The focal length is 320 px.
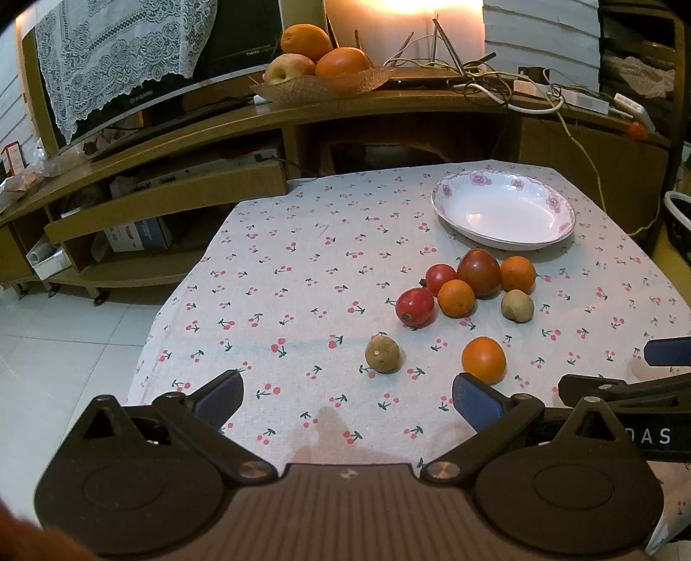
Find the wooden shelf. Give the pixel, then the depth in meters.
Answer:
(177, 144), 0.428 meters

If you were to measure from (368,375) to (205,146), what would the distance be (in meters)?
0.558

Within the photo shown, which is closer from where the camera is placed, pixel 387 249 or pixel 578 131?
pixel 387 249

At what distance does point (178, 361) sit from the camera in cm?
25.5

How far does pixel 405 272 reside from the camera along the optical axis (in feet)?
1.044

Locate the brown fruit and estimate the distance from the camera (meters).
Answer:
(382, 354), 0.224 meters

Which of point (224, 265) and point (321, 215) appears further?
point (321, 215)

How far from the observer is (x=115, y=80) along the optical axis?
0.499 m

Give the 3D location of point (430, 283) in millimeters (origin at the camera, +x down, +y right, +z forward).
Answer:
(-14, 73, 280)

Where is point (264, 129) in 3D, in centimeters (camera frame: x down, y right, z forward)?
(-27.5, -13.6, 45.6)

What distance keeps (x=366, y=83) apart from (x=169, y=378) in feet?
1.517

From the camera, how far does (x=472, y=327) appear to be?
0.255 m

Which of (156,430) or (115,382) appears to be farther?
(115,382)

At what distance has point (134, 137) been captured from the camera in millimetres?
574

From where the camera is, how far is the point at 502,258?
0.315 m

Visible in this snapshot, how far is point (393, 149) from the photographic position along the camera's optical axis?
0.554 m

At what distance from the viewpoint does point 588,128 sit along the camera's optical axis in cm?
41.8

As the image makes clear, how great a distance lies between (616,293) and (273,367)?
345 mm

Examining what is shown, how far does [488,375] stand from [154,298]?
832mm
